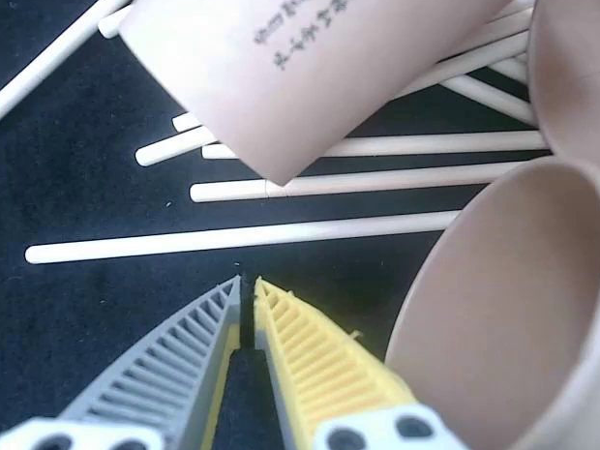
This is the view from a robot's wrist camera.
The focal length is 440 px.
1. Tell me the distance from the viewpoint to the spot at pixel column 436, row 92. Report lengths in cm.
About 14.3 cm.
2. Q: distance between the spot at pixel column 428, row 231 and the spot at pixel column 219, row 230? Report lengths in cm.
About 6.6 cm.
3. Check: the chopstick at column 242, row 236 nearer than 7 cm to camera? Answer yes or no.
No.
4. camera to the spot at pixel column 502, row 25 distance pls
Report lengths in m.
About 0.141 m.
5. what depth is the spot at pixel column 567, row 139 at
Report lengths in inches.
About 5.3 in.
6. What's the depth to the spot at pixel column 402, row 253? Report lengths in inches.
About 5.5 in.
